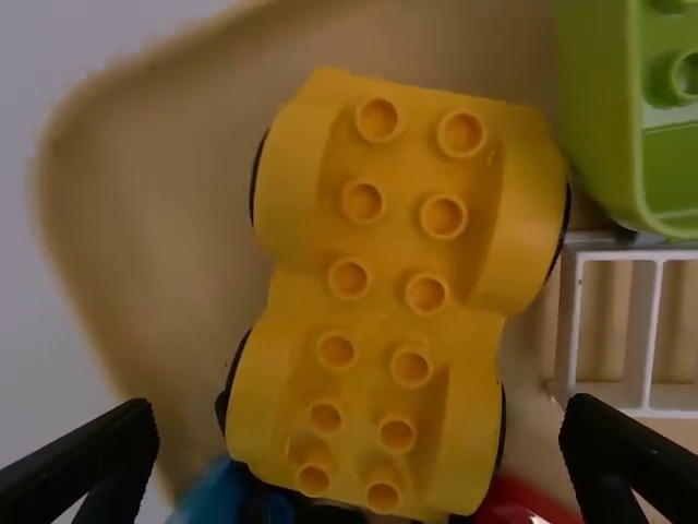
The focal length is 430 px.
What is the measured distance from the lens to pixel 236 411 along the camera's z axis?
91mm

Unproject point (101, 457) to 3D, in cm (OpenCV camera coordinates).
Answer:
(-4.6, 3.4, 7.6)

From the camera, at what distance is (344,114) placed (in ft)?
0.272

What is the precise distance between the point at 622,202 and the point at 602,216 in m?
0.044

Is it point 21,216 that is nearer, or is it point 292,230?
point 292,230

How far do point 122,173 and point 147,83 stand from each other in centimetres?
2.4

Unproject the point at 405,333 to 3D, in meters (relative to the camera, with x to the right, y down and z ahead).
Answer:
(0.010, 0.014, 0.092)

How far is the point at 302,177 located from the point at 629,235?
0.076m

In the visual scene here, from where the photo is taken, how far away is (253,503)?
0.358 ft

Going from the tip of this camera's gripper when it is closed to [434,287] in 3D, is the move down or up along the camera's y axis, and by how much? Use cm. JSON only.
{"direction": "up", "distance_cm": 3.0}

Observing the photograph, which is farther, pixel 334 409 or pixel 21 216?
pixel 21 216

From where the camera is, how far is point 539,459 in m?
0.116

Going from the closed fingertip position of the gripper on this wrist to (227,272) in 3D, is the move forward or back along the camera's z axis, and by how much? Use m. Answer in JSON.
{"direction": "forward", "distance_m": 0.021}

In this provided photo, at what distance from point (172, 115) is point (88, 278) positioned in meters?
0.052

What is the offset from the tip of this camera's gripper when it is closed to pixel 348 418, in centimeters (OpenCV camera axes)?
(-0.3, 0.0, 0.2)

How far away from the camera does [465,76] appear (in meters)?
0.099

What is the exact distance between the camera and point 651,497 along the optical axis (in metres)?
0.068

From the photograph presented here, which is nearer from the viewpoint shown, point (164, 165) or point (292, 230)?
point (292, 230)

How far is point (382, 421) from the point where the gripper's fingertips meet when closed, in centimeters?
0.5

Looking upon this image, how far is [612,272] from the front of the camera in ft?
0.336

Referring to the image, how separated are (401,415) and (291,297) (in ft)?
0.117

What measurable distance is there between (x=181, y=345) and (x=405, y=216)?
0.078 meters

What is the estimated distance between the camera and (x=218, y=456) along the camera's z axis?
126mm

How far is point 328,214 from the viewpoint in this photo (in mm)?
87

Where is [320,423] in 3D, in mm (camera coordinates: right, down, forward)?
(-9, 36, 97)
